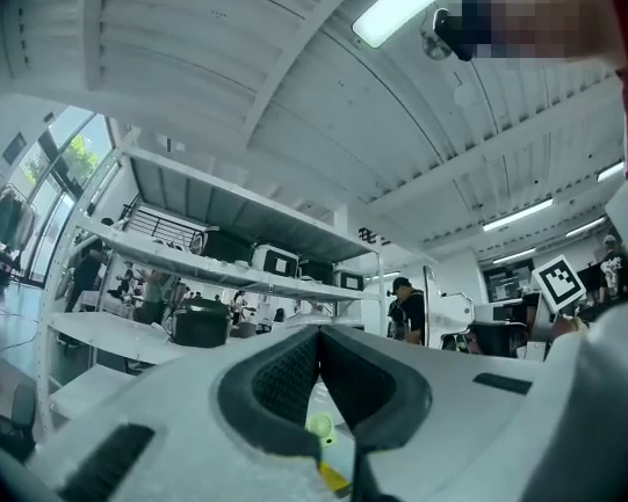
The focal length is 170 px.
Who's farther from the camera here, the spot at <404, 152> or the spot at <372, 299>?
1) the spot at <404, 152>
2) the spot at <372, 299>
1
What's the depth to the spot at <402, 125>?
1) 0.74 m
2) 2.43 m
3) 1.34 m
3
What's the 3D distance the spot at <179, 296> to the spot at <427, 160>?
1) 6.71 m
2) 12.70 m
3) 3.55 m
3
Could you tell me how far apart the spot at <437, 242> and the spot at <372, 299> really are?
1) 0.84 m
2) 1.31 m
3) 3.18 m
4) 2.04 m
3
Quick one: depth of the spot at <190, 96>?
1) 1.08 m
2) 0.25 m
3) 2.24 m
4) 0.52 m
1
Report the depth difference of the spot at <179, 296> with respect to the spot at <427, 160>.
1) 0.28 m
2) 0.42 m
1
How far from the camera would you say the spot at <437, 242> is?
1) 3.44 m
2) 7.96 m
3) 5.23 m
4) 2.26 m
1
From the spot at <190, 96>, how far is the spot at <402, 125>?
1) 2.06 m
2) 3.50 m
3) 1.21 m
1
